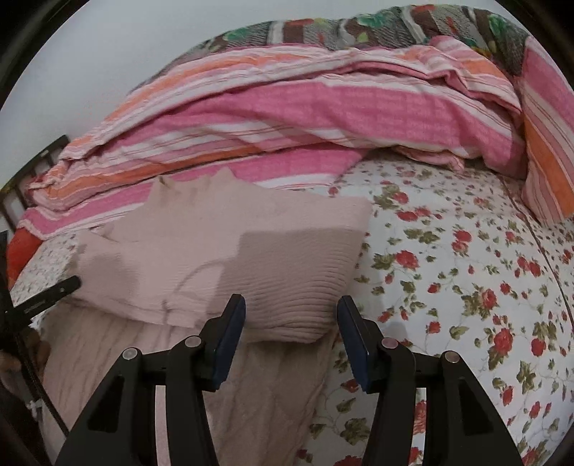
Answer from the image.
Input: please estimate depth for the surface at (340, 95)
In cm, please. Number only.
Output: 22.9
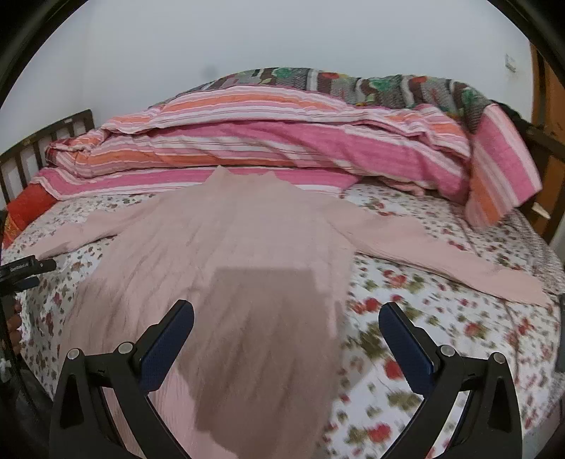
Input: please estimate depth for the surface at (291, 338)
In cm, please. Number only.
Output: 17.5
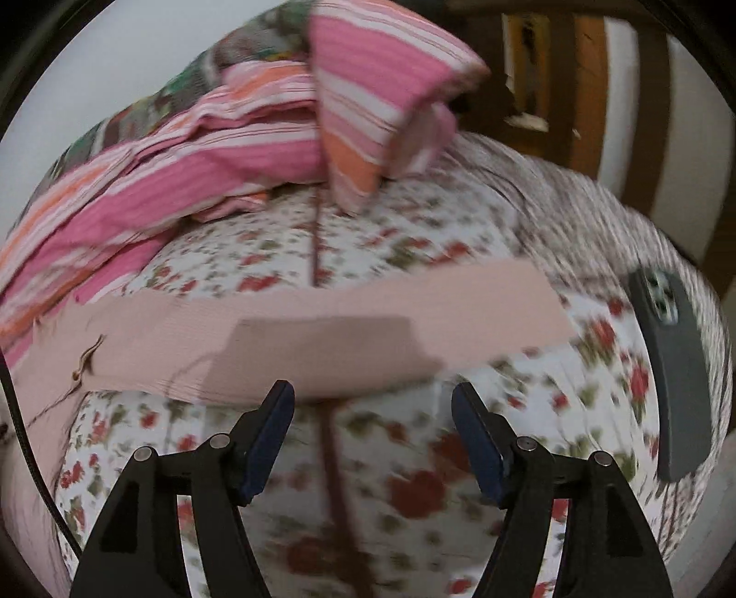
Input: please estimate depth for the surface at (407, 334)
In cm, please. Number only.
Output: 15.4
